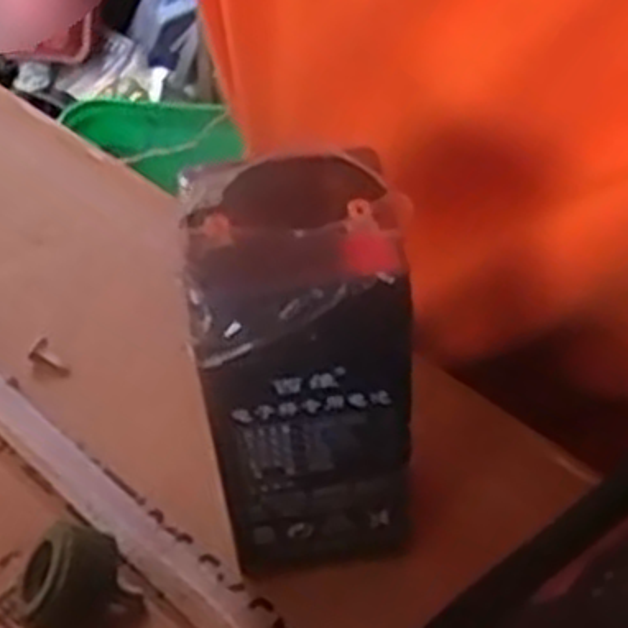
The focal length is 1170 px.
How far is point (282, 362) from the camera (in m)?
0.264
